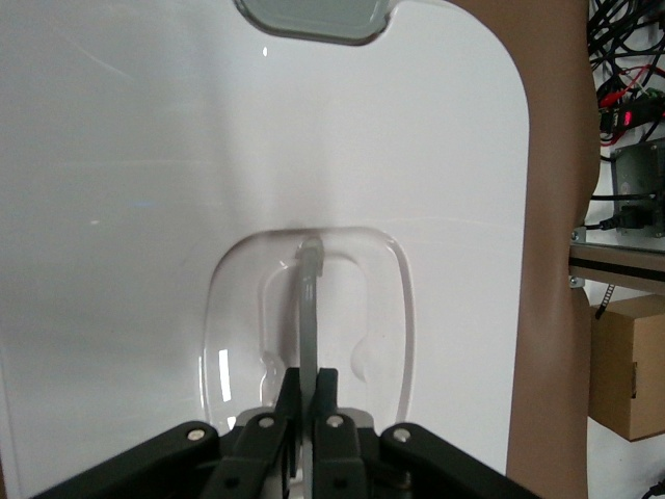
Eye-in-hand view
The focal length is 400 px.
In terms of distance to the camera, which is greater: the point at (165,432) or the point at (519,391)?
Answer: point at (519,391)
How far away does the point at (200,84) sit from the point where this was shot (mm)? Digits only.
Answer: 166
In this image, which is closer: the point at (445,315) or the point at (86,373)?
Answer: point at (86,373)
